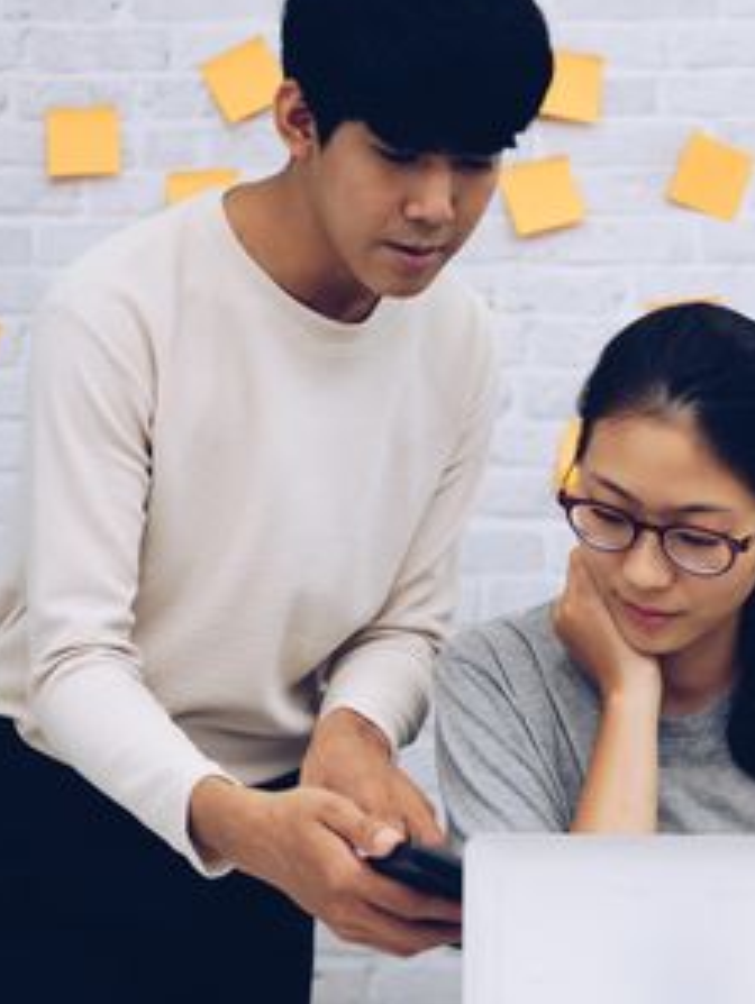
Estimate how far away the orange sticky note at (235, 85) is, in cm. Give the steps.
Opposite edges: (208, 98), (278, 60)
True size ≈ 9.2 cm
Size in the image = sqrt((278 - 208)^2 + (98 - 60)^2) = 80 px
Focal length ≈ 1870 px
Depth = focal length * true size / size in the image = 1870 * 9.2 / 80 = 215.1 cm
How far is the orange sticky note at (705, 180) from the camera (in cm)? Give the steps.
Opposite edges: (723, 140), (698, 213)
True size ≈ 9.1 cm
Size in the image = sqrt((723 - 698)^2 + (213 - 140)^2) = 77 px
Depth = focal length * true size / size in the image = 1870 * 9.1 / 77 = 221.0 cm
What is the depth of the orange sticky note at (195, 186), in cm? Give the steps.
Opposite edges: (164, 191), (237, 170)
True size ≈ 8.8 cm
Size in the image = sqrt((237 - 164)^2 + (191 - 170)^2) = 76 px
Depth = focal length * true size / size in the image = 1870 * 8.8 / 76 = 216.5 cm
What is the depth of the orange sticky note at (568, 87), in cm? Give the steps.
Opposite edges: (572, 49), (572, 124)
True size ≈ 8.8 cm
Size in the image = 124 - 49 = 75 px
Depth = focal length * true size / size in the image = 1870 * 8.8 / 75 = 219.4 cm
